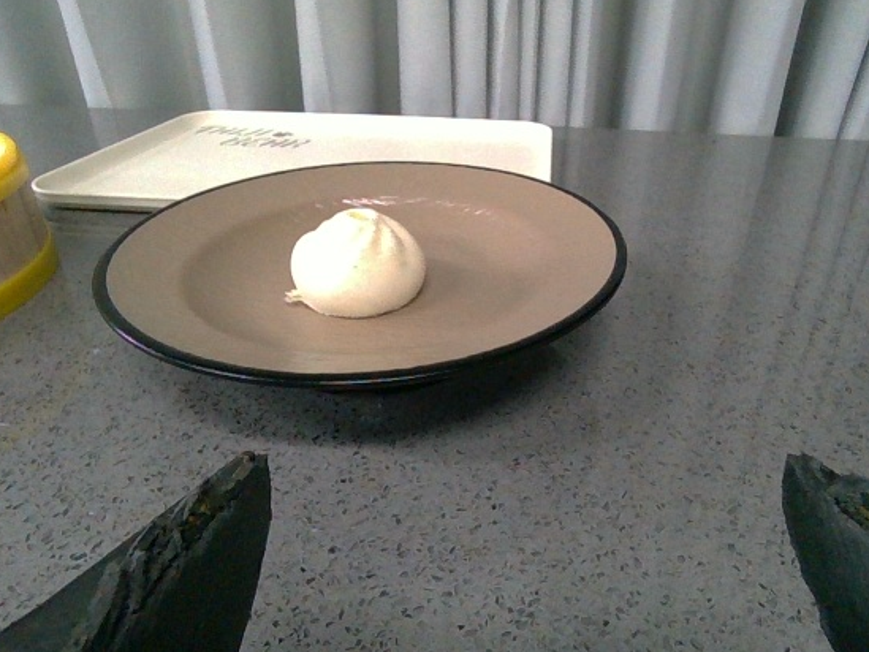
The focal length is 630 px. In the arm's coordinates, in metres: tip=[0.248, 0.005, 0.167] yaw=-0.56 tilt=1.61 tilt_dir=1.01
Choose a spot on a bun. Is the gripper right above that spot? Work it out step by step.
Bun: at (360, 263)
Where the gripper would land: below the image
Gap right in the image ≈ -0.051 m
Gap up in the image ≈ 0.168 m
Image right, in the arm's axes = (cos(yaw), sin(yaw)) = (cos(-0.56), sin(-0.56)) = (0.847, -0.531)
Image up, in the arm's axes = (-sin(yaw), cos(yaw)) = (0.531, 0.847)
Move = gap right × image right + gap up × image up = -0.051 × (0.847, -0.531) + 0.168 × (0.531, 0.847) = (0.046, 0.169) m
New position = tip + move = (0.248, 0.005) + (0.046, 0.169) = (0.294, 0.174) m
Length of the move = √(0.046² + 0.169²) = 0.175 m
Lined up (within 0.02 m)? 0.175 ≥ 0.02, so no
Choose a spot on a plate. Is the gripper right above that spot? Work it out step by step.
Plate: at (475, 242)
Where the gripper would land: below the image
Gap right in the image ≈ -0.002 m
Gap up in the image ≈ 0.235 m
Image right, in the arm's axes = (cos(yaw), sin(yaw)) = (cos(-0.56), sin(-0.56)) = (0.847, -0.531)
Image up, in the arm's axes = (-sin(yaw), cos(yaw)) = (0.531, 0.847)
Move = gap right × image right + gap up × image up = -0.002 × (0.847, -0.531) + 0.235 × (0.531, 0.847) = (0.123, 0.200) m
New position = tip + move = (0.248, 0.005) + (0.123, 0.200) = (0.371, 0.205) m
Length of the move = √(0.123² + 0.200²) = 0.235 m
Lined up (within 0.02 m)? 0.235 ≥ 0.02, so no
